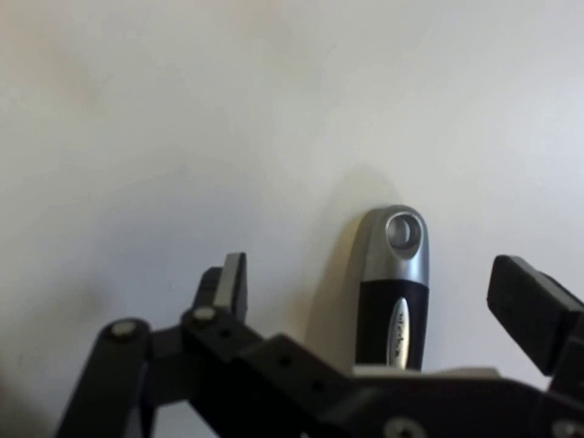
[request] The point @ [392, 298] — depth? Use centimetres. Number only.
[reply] 19.3
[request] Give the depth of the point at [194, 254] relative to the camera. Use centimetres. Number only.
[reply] 21.1
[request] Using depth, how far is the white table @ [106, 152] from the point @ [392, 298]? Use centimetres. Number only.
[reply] 14.7
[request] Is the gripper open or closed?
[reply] Open
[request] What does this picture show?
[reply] A black robot gripper is positioned over a pale surface, with a black and silver handle-like object between its jaws.
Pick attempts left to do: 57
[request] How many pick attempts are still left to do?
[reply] 57 pick attempts
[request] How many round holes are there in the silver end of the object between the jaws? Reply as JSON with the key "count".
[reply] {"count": 1}
